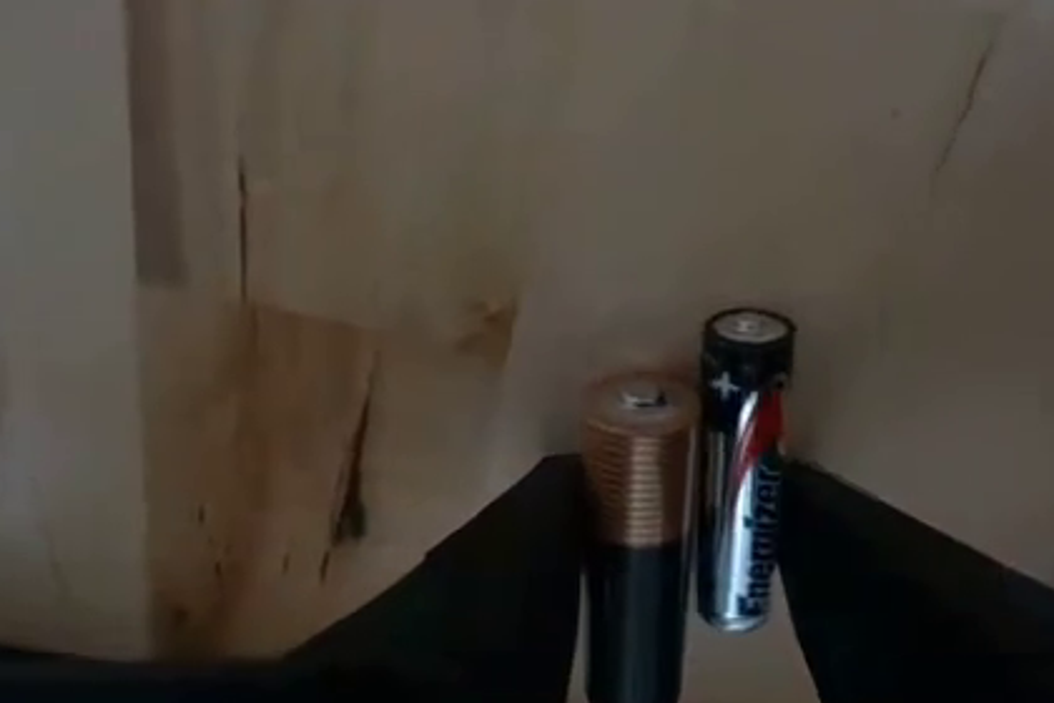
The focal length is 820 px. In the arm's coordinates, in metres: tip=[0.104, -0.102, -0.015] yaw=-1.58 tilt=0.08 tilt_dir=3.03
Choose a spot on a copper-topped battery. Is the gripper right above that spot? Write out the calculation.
Copper-topped battery: pixel (638, 548)
Where the gripper would land: (678, 490)
Error right in the picture ≈ -0.006 m
Error up in the picture ≈ 0.003 m
Picture right, in the arm's axes = (cos(yaw), sin(yaw)) = (cos(-1.58), sin(-1.58)) = (-0.009, -1.000)
Picture up, in the arm's axes = (-sin(yaw), cos(yaw)) = (1.000, -0.009)
Move = error right × picture right + error up × picture up = -0.006 × (-0.009, -1.000) + 0.003 × (1.000, -0.009) = (0.003, 0.006) m
Goal = tip + move = (0.104, -0.102) + (0.003, 0.006) = (0.107, -0.096) m
Distance to move = √(0.003² + 0.006²) = 0.007 m
Lined up (within 0.02 m)? 0.007 < 0.02, so yes
